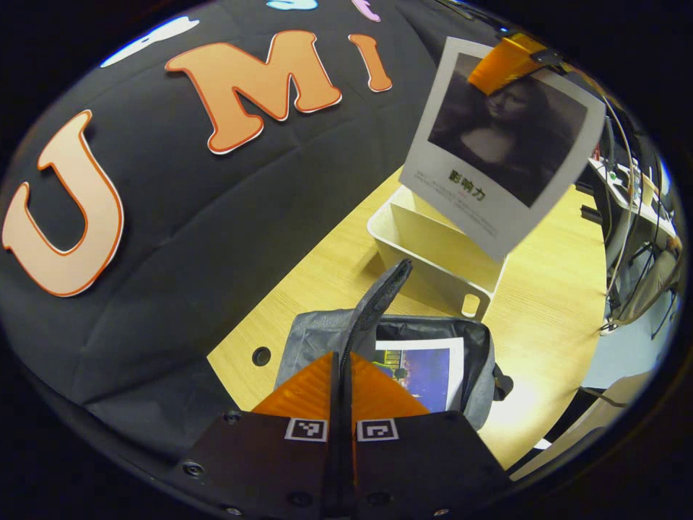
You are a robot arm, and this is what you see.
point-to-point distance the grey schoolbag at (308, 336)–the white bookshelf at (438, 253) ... 33.5 centimeters.
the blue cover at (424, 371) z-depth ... 32.2 centimeters.
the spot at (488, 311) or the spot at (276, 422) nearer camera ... The spot at (276, 422).
